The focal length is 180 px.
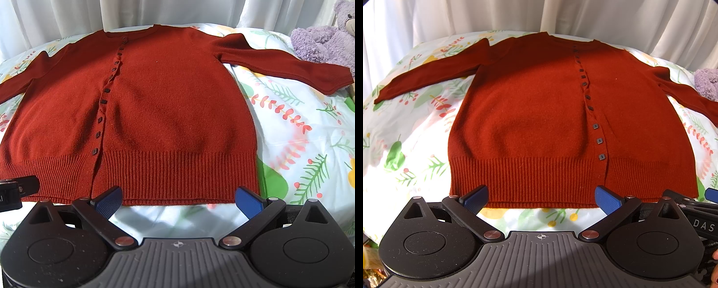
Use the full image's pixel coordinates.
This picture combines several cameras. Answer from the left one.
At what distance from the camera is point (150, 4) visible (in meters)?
0.487

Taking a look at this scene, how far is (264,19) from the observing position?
51.7cm

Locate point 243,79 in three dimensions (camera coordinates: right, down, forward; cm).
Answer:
(13.4, -13.3, 34.0)

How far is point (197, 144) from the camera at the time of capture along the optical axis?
253 millimetres

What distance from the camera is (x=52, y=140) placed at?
0.253 meters

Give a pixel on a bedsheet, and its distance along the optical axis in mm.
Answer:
(310, 150), 248 mm

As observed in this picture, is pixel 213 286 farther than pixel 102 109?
No

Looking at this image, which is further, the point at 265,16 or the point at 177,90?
the point at 265,16

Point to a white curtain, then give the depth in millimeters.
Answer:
(176, 2), 489 millimeters

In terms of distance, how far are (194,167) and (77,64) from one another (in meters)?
0.386

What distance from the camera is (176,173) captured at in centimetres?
22.9

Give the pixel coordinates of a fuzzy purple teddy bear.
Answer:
(334,38)

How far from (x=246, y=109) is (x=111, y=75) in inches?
10.68

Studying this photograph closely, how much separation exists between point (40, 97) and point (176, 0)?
20.43 inches

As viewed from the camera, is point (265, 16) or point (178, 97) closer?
point (178, 97)

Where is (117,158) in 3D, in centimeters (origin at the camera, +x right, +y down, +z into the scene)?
(-8.1, 1.9, 23.7)

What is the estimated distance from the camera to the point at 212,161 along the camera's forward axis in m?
0.239

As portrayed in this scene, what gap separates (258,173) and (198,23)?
1.950ft

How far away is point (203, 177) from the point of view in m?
0.226

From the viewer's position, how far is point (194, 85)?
0.327m
